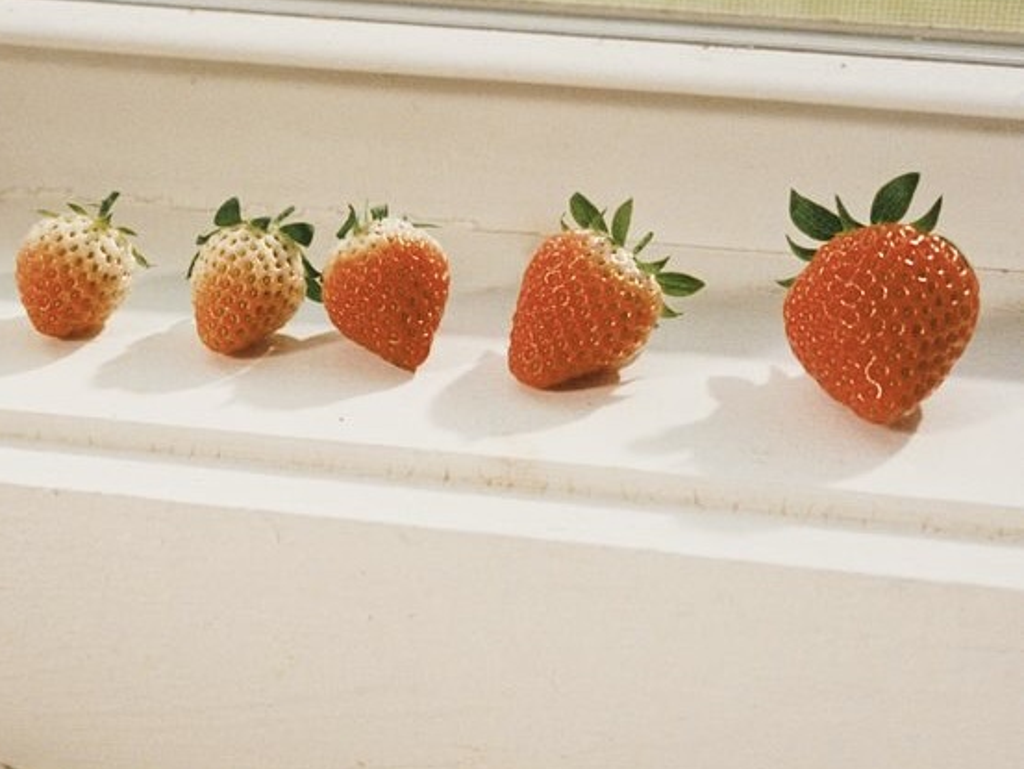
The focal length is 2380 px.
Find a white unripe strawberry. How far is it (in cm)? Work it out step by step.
Location: (249, 278)
Edges: (215, 351), (287, 208)
Size in the image = √((287 - 215)² + (351 - 208)²) = 160 px
Real size ≈ 2.8 cm
Depth = focal length · real size / size in the image = 2380 · 2.8 / 160 = 41.6 cm
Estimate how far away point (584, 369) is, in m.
0.412
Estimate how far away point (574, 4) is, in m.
0.456
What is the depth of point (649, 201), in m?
0.453
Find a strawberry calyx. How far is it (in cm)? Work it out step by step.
Location: (847, 223)
Edges: (786, 236), (939, 199)
Size in the image = √((939 - 786)² + (236 - 199)²) = 157 px
Real size ≈ 2.7 cm
Depth = focal length · real size / size in the image = 2380 · 2.7 / 157 = 40.9 cm
